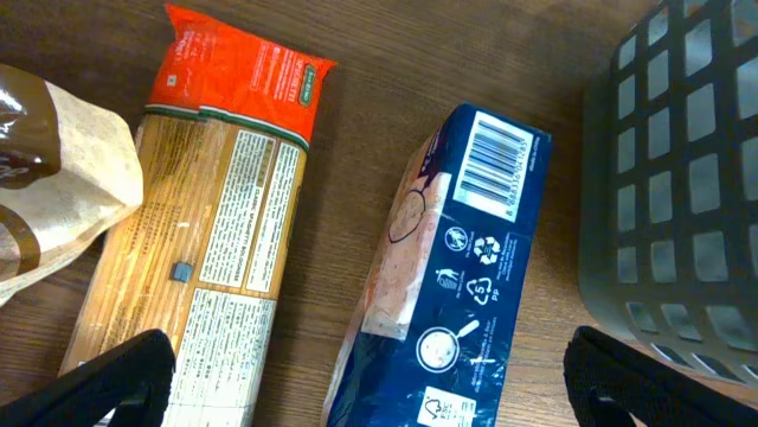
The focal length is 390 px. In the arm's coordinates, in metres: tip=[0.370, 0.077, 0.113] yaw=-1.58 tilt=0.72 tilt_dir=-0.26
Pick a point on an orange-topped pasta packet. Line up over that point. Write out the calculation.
Orange-topped pasta packet: pixel (218, 203)
Going straight down, the gripper lands at: (329, 326)
Gap right in the picture ~ -0.059 m
Gap up in the picture ~ 0.057 m
Picture right, in the arm's axes = (cos(yaw), sin(yaw)) = (cos(-1.58), sin(-1.58)) = (-0.009, -1.000)
Picture up, in the arm's axes = (-sin(yaw), cos(yaw)) = (1.000, -0.009)
Move = gap right * picture right + gap up * picture up = -0.059 * (-0.009, -1.000) + 0.057 * (1.000, -0.009) = (0.058, 0.058) m
Target = tip + move = (0.370, 0.077) + (0.058, 0.058) = (0.428, 0.135) m
Distance to move = sqrt(0.058**2 + 0.058**2) = 0.082 m
Already lined up (within 0.02 m)? 0.082 >= 0.02, so no
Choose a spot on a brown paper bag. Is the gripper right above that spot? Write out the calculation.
Brown paper bag: pixel (52, 178)
Going straight down, the gripper lands at: (329, 326)
Gap right in the picture ~ -0.131 m
Gap up in the picture ~ 0.065 m
Picture right, in the arm's axes = (cos(yaw), sin(yaw)) = (cos(-1.58), sin(-1.58)) = (-0.009, -1.000)
Picture up, in the arm's axes = (-sin(yaw), cos(yaw)) = (1.000, -0.009)
Move = gap right * picture right + gap up * picture up = -0.131 * (-0.009, -1.000) + 0.065 * (1.000, -0.009) = (0.066, 0.130) m
Target = tip + move = (0.370, 0.077) + (0.066, 0.130) = (0.436, 0.207) m
Distance to move = sqrt(0.066**2 + 0.130**2) = 0.146 m
Lined up (within 0.02 m)? 0.146 >= 0.02, so no
